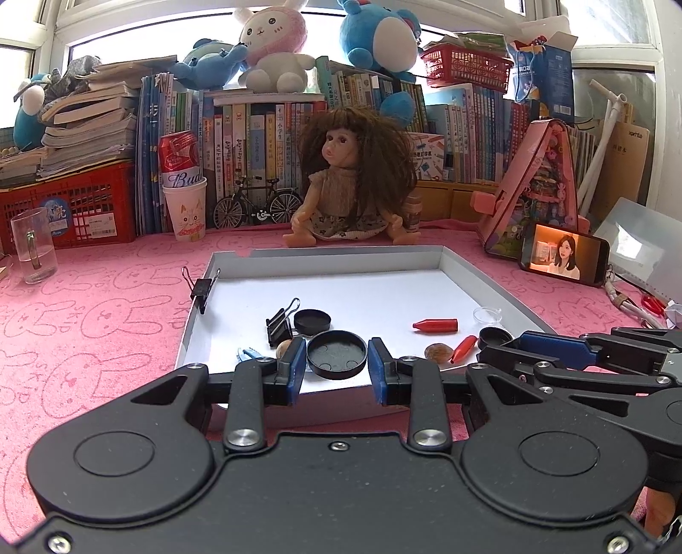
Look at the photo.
1. How far away from the viewer does the phone at [563, 257] sit (cm)? A rough figure will do. Return JSON.
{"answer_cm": 42}
2. Which of the white tray at [333, 263] or the cup at [184, 213] is the shorter distance from the camera? Return JSON.
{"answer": "white tray"}
3. distance from the red crayon at [435, 325] to the brown nut at [437, 352] (cm)? A rough figure will do. Return JSON.
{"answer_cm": 5}
4. The binder clip at [278, 325] is how far from the camera (cm)? A rough figure will do. Return JSON.
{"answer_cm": 26}
5. Depth check: which is nearer the camera, the red crayon at [435, 325] or the spot at [377, 250]? Return JSON.
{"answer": "red crayon at [435, 325]"}
